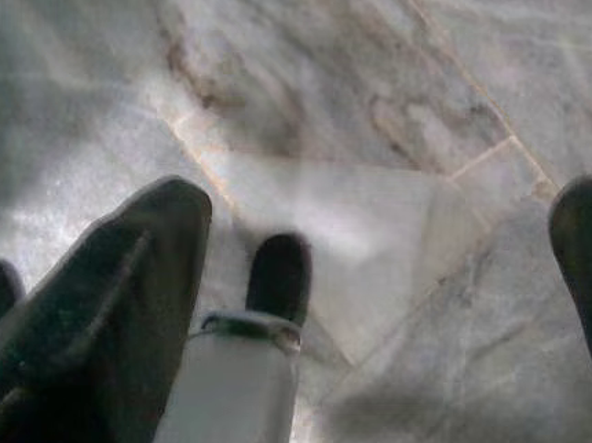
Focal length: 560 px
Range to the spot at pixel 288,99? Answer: Approx. 64 cm.
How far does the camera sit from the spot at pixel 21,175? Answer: Approx. 65 cm.
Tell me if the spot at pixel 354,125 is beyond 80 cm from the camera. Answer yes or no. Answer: No.
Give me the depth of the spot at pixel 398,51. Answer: Approx. 64 cm.
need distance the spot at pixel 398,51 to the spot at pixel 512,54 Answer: Approx. 14 cm.
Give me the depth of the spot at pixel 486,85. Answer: Approx. 64 cm.
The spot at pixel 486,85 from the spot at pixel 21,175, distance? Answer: Approx. 55 cm.
